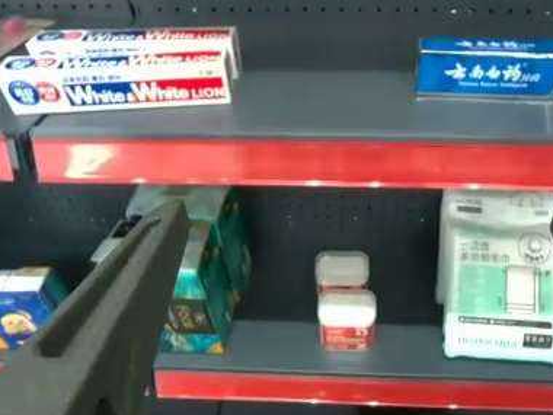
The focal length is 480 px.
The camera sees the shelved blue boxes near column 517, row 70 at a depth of 435 mm.
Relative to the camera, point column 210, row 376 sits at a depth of 714 mm.
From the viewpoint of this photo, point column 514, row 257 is 678 mm away.
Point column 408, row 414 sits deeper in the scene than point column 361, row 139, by 585 mm.
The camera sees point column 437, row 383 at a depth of 654 mm.
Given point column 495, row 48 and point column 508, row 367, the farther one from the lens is point column 508, row 367.
